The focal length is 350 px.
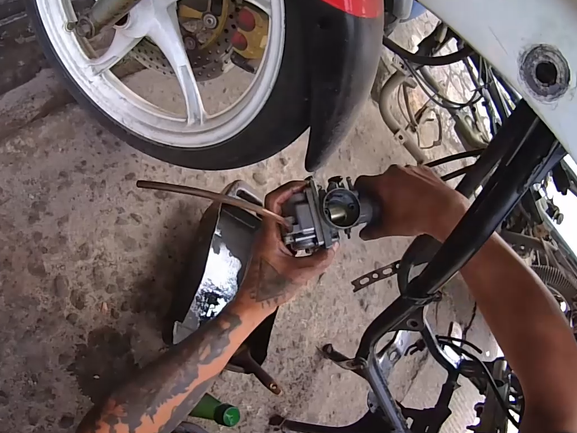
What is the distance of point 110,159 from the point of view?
57.0 centimetres

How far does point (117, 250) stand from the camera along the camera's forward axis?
1.782 ft

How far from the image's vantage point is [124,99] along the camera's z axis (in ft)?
1.683

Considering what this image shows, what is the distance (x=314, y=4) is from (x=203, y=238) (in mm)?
425

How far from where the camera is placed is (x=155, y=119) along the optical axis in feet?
1.687

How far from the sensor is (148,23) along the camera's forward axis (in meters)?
0.356

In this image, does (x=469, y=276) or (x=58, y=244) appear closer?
(x=469, y=276)

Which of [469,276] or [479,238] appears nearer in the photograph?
[479,238]

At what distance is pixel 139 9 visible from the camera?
0.335 meters

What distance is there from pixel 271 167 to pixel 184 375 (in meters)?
0.580

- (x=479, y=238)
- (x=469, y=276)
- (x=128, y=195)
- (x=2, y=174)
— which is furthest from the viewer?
(x=128, y=195)

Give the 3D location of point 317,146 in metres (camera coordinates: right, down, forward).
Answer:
(0.031, -0.073, 0.356)

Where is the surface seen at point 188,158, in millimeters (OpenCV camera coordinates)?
(-149, -88, 500)

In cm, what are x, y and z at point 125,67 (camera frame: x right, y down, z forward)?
(-35.4, -33.4, 64.8)

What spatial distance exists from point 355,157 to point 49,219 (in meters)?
0.834

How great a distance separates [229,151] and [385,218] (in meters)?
0.216

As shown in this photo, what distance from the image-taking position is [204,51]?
1.454 feet

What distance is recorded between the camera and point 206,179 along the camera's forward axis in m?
0.694

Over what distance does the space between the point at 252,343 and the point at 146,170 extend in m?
0.376

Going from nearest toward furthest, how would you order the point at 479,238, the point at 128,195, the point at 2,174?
the point at 479,238, the point at 2,174, the point at 128,195

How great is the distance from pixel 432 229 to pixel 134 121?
0.475 meters

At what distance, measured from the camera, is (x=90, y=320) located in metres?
0.482

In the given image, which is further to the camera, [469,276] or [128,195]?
[128,195]
